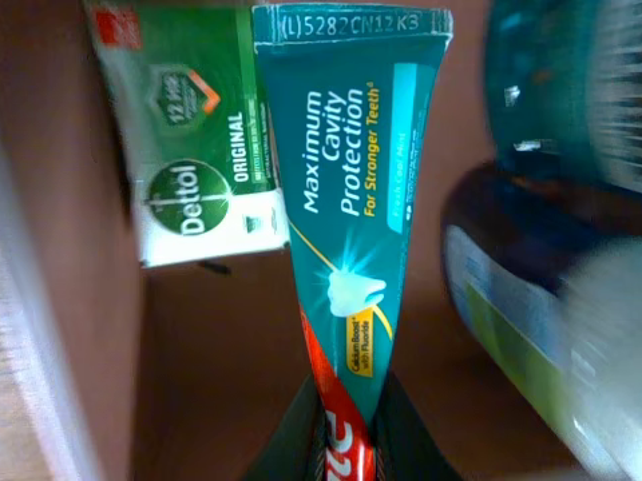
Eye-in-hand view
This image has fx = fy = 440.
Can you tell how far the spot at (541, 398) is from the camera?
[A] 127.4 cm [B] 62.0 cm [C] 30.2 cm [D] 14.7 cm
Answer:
D
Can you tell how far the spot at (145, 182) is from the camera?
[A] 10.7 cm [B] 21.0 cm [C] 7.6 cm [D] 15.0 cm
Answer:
D
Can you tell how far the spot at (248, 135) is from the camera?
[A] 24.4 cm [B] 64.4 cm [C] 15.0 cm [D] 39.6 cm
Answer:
C
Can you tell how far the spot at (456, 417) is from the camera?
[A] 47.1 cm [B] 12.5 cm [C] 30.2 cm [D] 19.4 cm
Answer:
D
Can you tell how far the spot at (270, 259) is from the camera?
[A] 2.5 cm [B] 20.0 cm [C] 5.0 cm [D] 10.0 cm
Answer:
B
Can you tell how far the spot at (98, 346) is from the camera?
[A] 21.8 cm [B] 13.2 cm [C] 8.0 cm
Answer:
B
